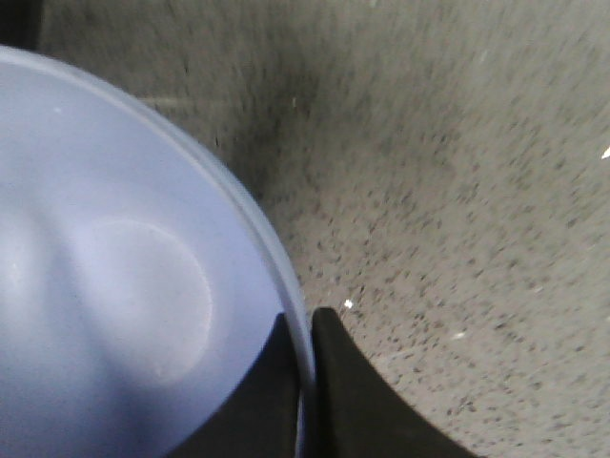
The spot at (x=347, y=285) is at a depth of 22.6 centimetres.
For the spot at (x=382, y=402) versus the spot at (x=67, y=244), closer to the camera is the spot at (x=382, y=402).
From the viewpoint of this photo, the spot at (x=406, y=288) is 22.3 centimetres away.
The depth at the spot at (x=196, y=19) is 25.3 centimetres.
The spot at (x=376, y=281) has a depth from the camera of 22.5 centimetres.
The image puts the spot at (x=430, y=92) at a depth of 23.2 centimetres.
